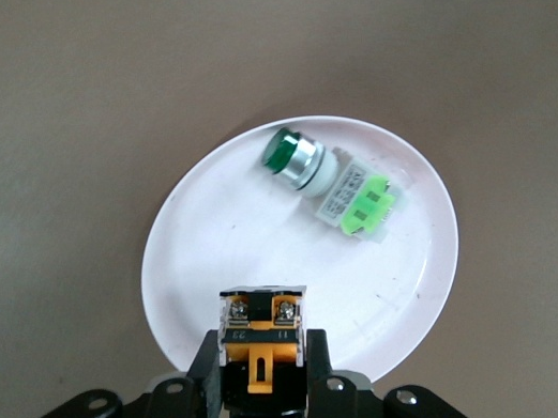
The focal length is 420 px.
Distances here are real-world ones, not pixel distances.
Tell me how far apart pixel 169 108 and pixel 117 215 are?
0.208ft

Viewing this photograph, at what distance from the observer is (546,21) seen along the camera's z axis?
0.762 feet

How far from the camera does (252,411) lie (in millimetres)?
130

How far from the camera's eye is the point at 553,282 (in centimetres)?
30.1

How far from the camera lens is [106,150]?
21.0cm

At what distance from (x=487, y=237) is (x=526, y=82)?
0.102 meters

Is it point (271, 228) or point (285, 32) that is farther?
point (271, 228)

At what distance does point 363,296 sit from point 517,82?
0.163 m

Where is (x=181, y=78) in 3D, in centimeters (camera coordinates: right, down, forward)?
(-4.8, -6.5, 20.6)

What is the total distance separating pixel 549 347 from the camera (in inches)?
12.71

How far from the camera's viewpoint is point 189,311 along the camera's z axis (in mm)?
245

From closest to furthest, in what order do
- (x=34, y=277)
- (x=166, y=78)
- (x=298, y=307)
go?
(x=298, y=307)
(x=166, y=78)
(x=34, y=277)

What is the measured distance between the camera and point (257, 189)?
0.229 meters

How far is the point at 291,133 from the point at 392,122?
0.222ft

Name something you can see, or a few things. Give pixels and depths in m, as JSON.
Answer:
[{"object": "orange switch", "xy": [260, 338], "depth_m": 0.135}]

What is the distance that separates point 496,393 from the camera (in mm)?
328

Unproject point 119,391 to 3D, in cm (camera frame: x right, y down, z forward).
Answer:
(-9.8, 11.2, 25.9)

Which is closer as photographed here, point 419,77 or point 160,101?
point 160,101
